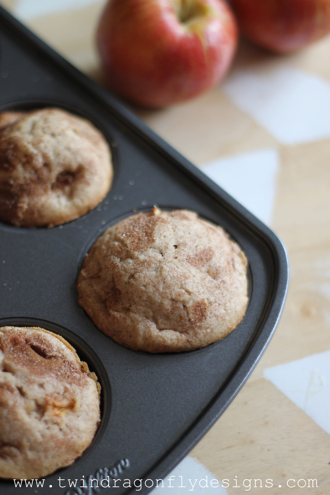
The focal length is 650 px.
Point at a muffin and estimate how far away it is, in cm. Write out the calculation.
Position in the image: (165, 282)
Edges: (77, 282), (246, 283)
Apparent size = √((246 - 77)² + (283 - 282)²) = 169 px
Actual size ≈ 7.0 cm
Depth = focal length · actual size / apparent size = 650 · 7.0 / 169 = 26.9 cm
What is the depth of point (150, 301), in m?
0.265
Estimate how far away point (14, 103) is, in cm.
32.1
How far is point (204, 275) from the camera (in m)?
0.271
